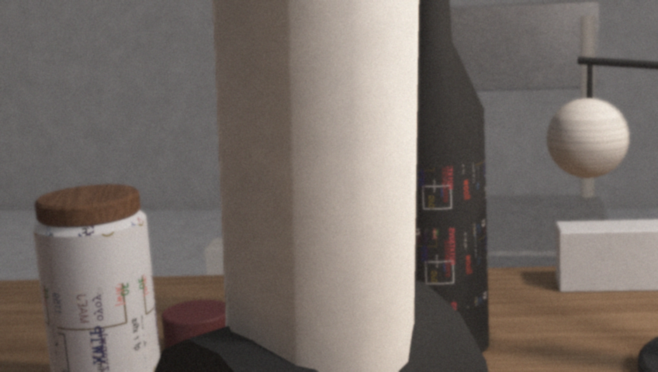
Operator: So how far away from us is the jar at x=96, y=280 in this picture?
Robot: The jar at x=96, y=280 sits about 25.3 inches away.
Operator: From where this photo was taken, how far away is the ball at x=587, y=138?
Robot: The ball at x=587, y=138 sits about 25.4 inches away.
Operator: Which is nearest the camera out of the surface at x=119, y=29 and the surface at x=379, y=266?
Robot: That's the surface at x=379, y=266.
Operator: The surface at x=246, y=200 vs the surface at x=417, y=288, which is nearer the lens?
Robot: The surface at x=246, y=200 sits closer.
